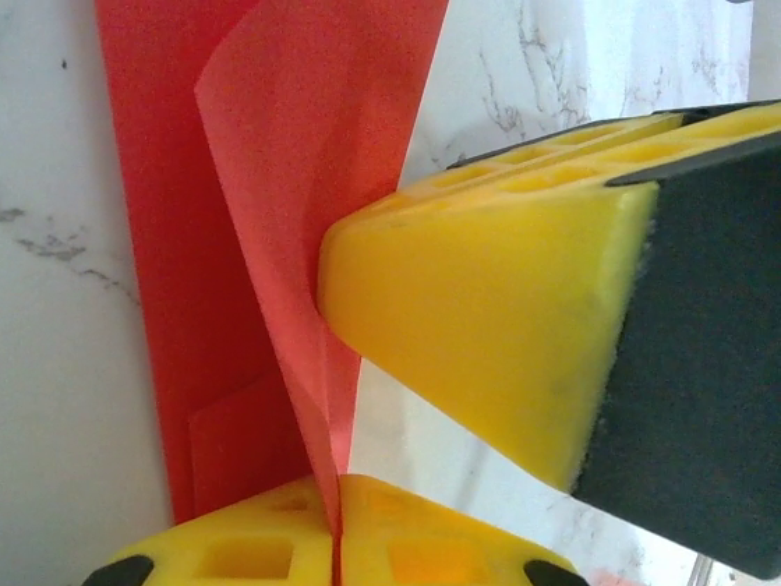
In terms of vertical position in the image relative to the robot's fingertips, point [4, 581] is further down.
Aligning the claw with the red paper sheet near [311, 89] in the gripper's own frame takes 0 centimeters to the left and 6 centimeters up.
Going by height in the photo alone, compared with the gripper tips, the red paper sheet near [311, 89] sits higher.
